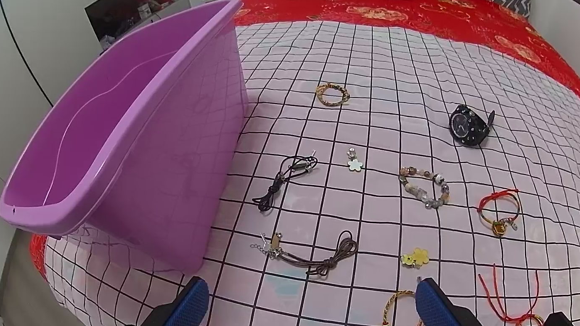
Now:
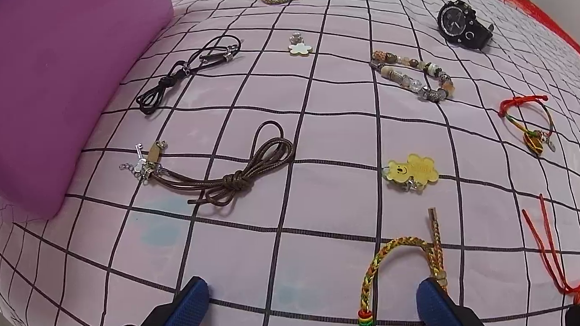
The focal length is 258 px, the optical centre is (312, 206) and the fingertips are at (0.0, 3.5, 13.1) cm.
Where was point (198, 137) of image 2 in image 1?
[302, 233]
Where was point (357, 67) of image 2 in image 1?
[391, 181]
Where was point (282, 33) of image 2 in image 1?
[341, 146]
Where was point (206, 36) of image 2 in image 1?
[287, 142]
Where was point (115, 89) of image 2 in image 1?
[225, 180]
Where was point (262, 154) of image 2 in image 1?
[342, 248]
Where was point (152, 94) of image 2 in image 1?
[266, 199]
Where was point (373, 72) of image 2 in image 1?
[400, 185]
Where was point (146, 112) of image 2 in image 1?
[262, 209]
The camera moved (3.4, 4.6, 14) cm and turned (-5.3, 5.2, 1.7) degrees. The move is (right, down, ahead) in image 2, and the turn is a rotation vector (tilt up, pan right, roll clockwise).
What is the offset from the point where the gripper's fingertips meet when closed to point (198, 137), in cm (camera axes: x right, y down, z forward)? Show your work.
Same point in image 1: (302, 233)
Lens distortion: too large to triangulate
Depth by eye ≈ 14.4 cm
Right of the camera ≈ -7.0 cm
Down from the camera ≈ -4.3 cm
From the fingertips = (right, down, depth) - fingertips = (-7.0, -4.3, 14.4) - (0.0, 3.5, 13.1) = (-7.0, -7.8, 1.3) cm
Would the fingertips close on that exact spot? no
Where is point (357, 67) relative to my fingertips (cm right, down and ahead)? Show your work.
Same point in image 1: (391, 181)
Lens distortion: too large to triangulate
Depth by eye ≈ 17.7 cm
Right of the camera ≈ 3.5 cm
Down from the camera ≈ -10.8 cm
From the fingertips = (right, down, depth) - fingertips = (3.5, -10.8, 17.7) - (0.0, 3.5, 13.1) = (3.5, -14.3, 4.6) cm
Would the fingertips close on that exact spot? no
